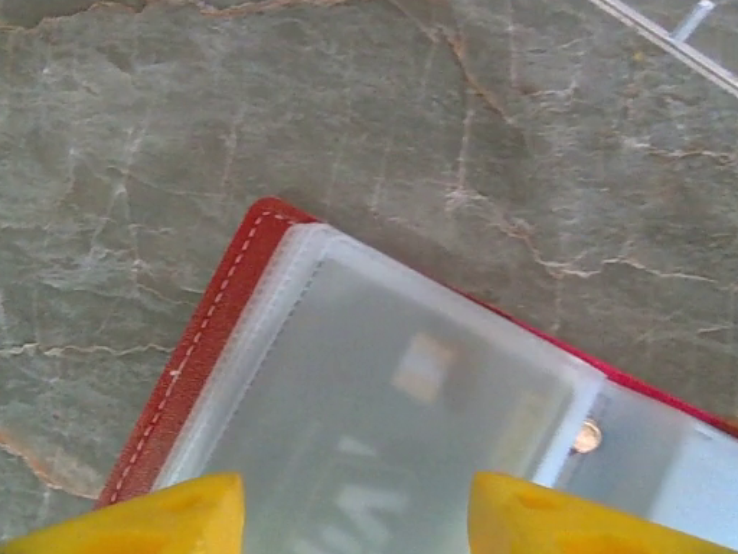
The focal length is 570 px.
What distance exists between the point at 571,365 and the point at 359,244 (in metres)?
0.047

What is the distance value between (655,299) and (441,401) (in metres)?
0.051

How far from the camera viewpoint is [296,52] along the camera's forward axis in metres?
0.127

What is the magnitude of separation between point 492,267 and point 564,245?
1.6 cm

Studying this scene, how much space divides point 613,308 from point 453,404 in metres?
0.041

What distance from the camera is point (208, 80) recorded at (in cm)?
12.6

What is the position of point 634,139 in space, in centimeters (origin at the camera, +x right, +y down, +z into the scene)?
(5.7, -3.0, 12.2)

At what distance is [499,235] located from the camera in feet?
0.395

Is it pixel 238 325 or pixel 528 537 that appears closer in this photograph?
pixel 528 537

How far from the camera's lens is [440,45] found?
0.126 metres

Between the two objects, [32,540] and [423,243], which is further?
[423,243]

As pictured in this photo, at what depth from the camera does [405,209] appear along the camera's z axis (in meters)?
0.121

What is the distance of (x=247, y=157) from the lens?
4.87 inches

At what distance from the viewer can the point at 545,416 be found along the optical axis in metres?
0.104

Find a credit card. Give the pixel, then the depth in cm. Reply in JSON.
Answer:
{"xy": [365, 481], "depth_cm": 10.4}

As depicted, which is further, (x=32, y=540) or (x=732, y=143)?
(x=732, y=143)

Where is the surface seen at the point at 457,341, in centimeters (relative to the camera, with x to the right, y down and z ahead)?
(1.6, 1.2, 10.5)

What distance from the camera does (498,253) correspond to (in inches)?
4.72
